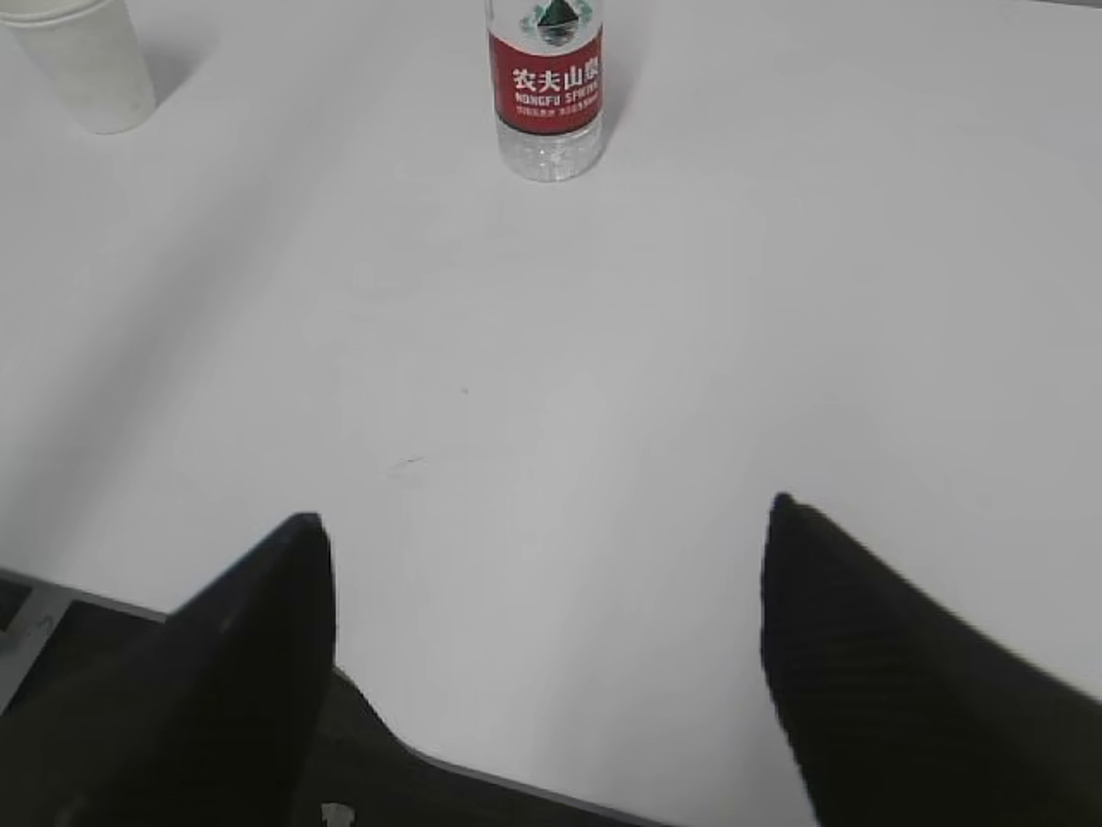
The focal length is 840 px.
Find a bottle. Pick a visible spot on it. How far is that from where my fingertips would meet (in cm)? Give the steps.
Where the fingertips would meet: at (546, 559), depth ≈ 12.1 cm
Bottle: at (544, 43), depth ≈ 44.2 cm
Forward = object depth - fingertip depth = 44.2 - 12.1 = 32.1 cm
Right of the fingertips ≈ -0.4 cm
Down from the fingertips ≈ -20.2 cm
Total distance = sqrt(forward^2 + right^2 + down^2) = sqrt(32.1^2 + (-0.4)^2 + (-20.2)^2) = 37.9 cm
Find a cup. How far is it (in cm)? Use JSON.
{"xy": [81, 42], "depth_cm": 50.4}
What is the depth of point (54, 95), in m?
0.585
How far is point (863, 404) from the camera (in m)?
0.409
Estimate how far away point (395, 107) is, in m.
0.563
